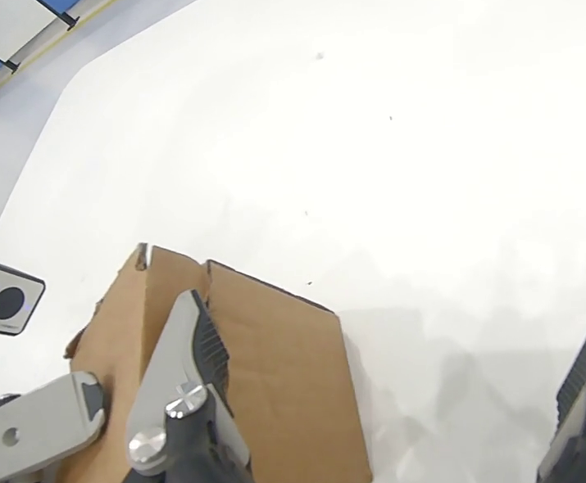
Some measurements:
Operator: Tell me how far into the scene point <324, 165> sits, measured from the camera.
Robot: 0.261 m.
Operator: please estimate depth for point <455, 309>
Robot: 0.164 m.
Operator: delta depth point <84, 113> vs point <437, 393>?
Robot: 0.441 m.
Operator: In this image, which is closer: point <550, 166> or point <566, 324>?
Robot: Point <566, 324>.
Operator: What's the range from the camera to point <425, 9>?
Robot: 0.271 m.
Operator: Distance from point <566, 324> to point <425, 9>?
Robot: 0.237 m.
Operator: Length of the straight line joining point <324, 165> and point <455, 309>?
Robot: 0.135 m.
